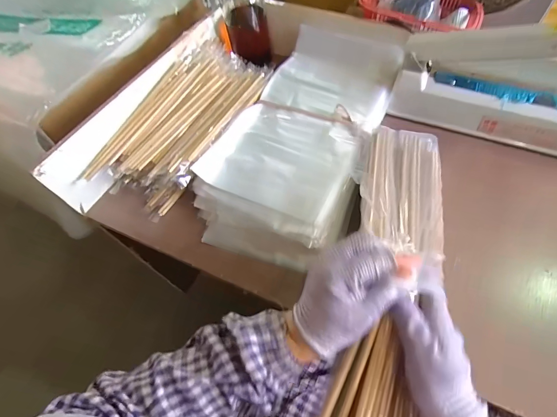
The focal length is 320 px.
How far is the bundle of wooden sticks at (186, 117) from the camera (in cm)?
55.9
